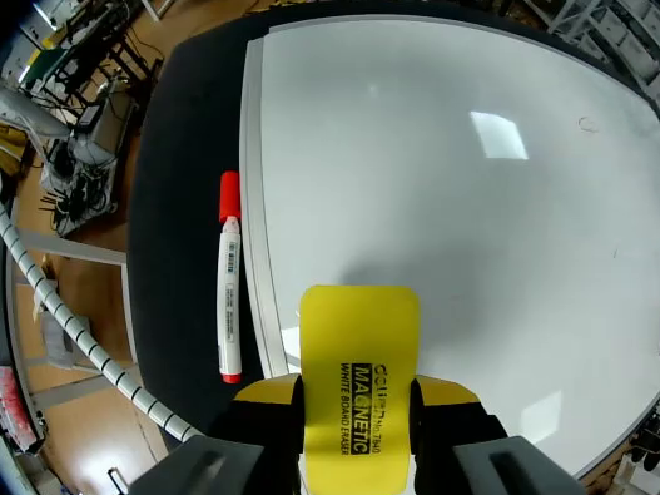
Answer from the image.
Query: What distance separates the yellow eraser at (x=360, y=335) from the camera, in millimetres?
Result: It's roughly 93 mm from the lens.
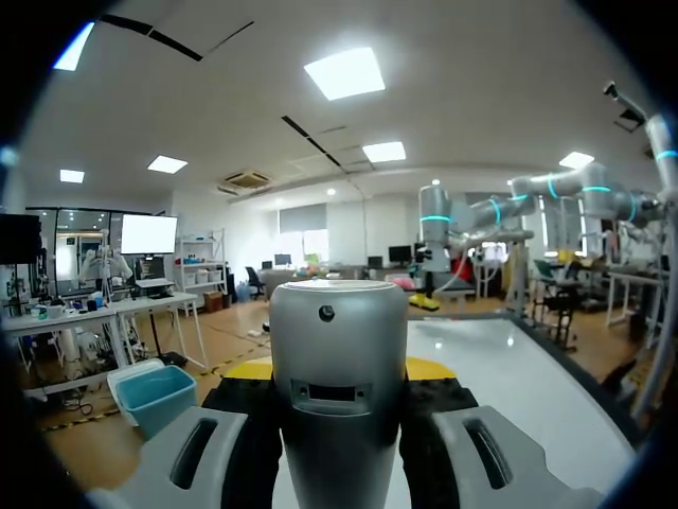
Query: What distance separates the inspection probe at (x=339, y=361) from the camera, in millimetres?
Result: It's roughly 66 mm from the lens.
